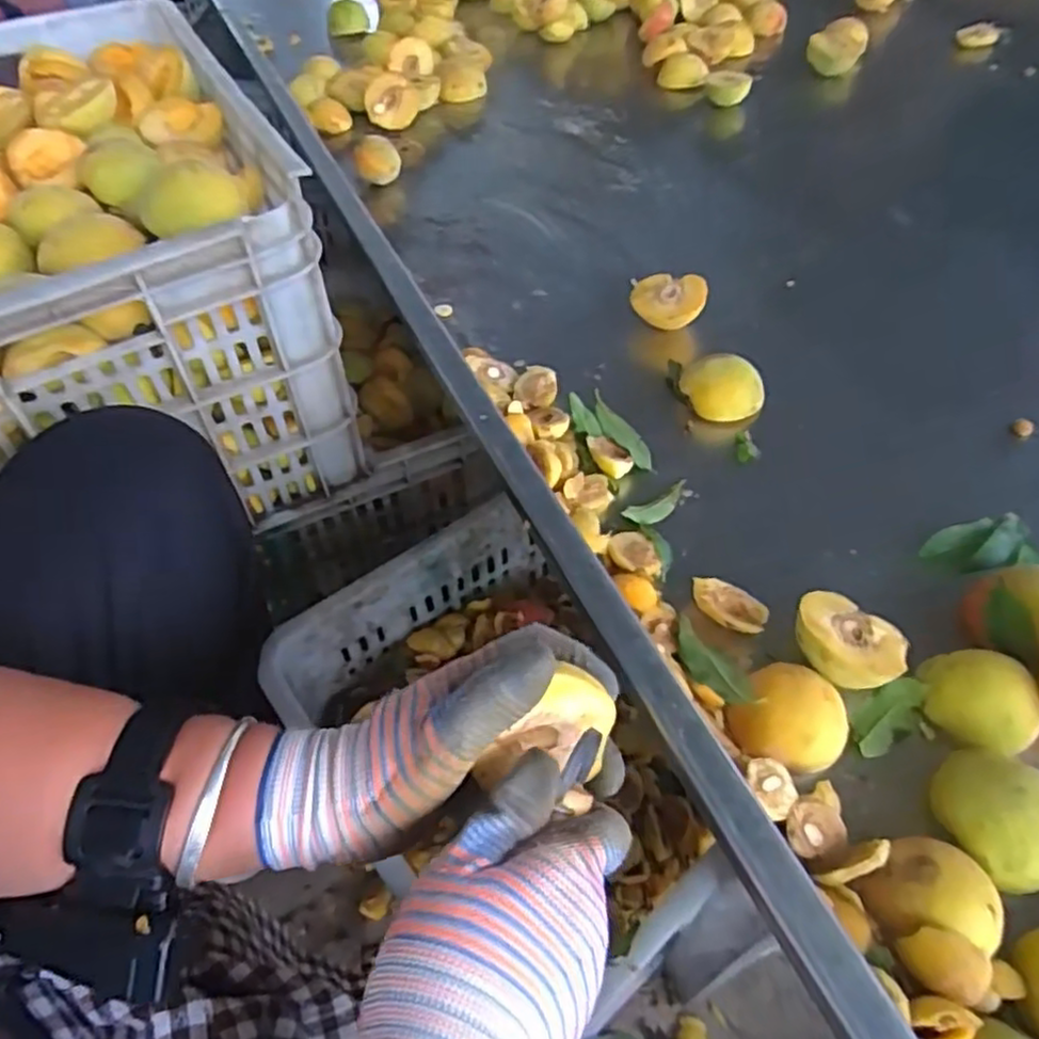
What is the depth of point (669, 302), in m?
0.620
